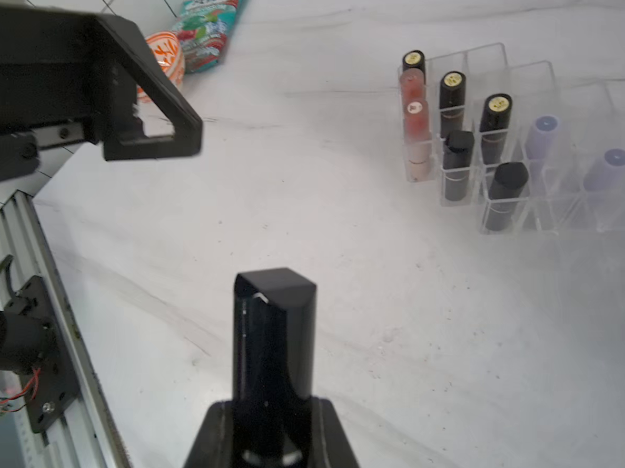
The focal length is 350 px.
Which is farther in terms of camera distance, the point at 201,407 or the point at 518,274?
the point at 201,407

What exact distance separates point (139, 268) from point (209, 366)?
0.161 m

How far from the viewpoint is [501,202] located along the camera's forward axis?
30.3cm

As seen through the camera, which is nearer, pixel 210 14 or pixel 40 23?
pixel 40 23

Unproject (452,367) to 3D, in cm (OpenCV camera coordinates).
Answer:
(10.8, 9.9, 30.3)

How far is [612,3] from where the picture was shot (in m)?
0.375

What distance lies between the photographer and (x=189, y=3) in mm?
600

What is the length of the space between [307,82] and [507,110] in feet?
0.823

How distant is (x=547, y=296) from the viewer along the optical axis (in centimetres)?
30.3

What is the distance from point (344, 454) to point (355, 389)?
25.5 centimetres

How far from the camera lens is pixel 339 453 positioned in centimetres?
7.6

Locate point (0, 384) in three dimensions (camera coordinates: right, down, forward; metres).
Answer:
(-0.416, 0.187, 0.429)

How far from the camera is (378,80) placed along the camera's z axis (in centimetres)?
42.6

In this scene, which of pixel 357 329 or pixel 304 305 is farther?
pixel 357 329

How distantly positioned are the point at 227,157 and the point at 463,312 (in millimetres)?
315

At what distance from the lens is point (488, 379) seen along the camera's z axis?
294 millimetres

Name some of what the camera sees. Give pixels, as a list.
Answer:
- glossy black lipstick [274, 334]

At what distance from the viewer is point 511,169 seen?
0.940 ft
